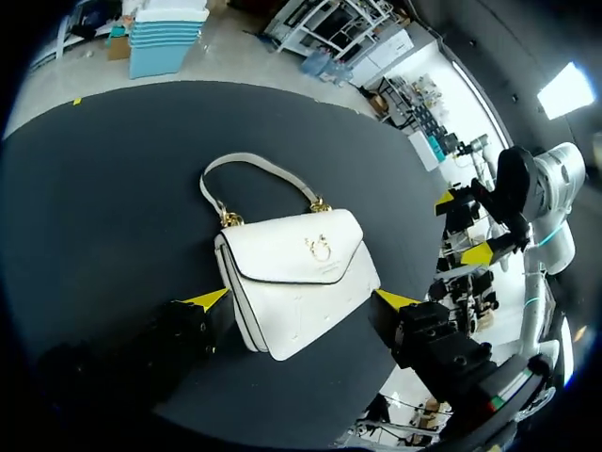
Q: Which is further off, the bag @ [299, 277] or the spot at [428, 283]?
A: the spot at [428, 283]
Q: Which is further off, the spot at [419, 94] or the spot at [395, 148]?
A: the spot at [419, 94]
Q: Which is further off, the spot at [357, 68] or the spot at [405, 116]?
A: the spot at [405, 116]
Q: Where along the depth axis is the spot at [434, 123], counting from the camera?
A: 3.80 m
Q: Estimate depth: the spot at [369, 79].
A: 4.06 m
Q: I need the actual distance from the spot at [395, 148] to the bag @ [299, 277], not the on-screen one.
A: 0.89 m
